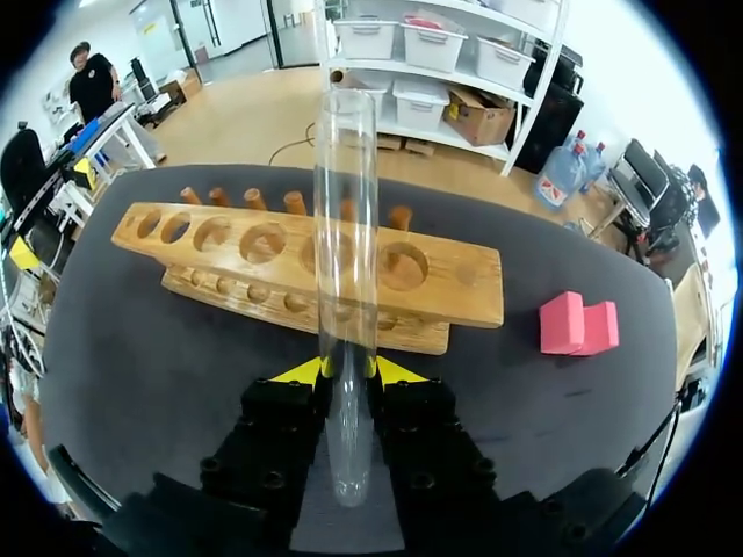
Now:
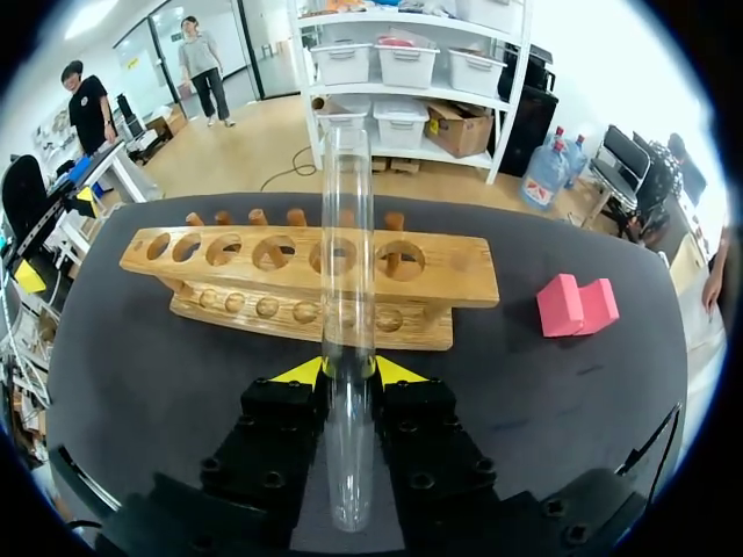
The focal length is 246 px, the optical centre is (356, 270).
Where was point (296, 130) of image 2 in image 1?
[312, 101]
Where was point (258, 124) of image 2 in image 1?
[273, 93]
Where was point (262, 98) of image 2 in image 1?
[280, 66]
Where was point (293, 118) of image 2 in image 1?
[309, 89]
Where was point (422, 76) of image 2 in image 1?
[447, 59]
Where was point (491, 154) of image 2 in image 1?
[509, 147]
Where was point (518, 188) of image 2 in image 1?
[532, 185]
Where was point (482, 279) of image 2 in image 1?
[487, 296]
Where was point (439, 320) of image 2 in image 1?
[435, 325]
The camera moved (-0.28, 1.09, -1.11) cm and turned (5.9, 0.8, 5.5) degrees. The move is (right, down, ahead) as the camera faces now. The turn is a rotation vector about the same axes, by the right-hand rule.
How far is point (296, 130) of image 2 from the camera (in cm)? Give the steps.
In image 1: (312, 101)
Lens distortion: too large to triangulate
Depth ≈ 191.4 cm
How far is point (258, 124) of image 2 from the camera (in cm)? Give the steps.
In image 1: (273, 93)
Lens distortion: too large to triangulate
Depth ≈ 210.3 cm
